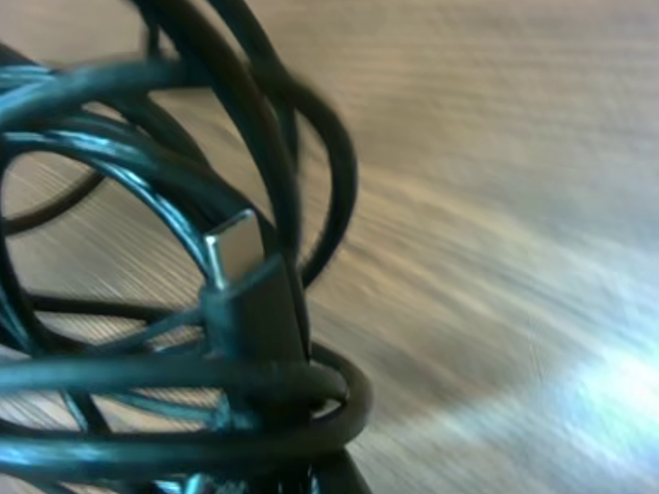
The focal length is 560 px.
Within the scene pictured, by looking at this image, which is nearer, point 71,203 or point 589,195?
point 589,195

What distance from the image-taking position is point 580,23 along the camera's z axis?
252mm

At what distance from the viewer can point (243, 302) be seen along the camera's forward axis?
0.078 m

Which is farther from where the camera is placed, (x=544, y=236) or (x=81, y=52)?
(x=81, y=52)

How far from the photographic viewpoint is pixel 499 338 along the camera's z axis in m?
0.225

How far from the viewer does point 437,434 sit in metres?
0.224

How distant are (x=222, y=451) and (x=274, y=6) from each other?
0.338m

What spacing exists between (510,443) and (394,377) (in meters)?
0.052

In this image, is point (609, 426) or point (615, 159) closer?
point (609, 426)

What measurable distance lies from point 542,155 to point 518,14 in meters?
0.077

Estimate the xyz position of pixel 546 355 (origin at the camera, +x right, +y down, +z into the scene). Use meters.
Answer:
(0.082, 0.041, 0.215)

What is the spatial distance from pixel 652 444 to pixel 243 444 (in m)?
0.171

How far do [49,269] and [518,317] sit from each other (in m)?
0.316

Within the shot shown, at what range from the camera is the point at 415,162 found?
270 millimetres

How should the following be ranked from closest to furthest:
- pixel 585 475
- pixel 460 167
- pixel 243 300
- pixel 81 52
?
pixel 243 300 → pixel 585 475 → pixel 460 167 → pixel 81 52

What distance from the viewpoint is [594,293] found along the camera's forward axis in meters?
0.214

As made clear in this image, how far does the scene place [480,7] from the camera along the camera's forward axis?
281mm

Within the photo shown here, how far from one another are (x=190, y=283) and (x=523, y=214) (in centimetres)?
18.2

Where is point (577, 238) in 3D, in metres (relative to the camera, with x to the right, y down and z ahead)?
(0.097, -0.003, 0.224)

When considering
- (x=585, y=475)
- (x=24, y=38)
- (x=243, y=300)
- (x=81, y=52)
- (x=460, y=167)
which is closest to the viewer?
(x=243, y=300)

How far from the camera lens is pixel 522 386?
0.215 m

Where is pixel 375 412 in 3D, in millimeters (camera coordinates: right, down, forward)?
(20, 70, 239)

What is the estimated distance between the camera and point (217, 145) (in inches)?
13.35
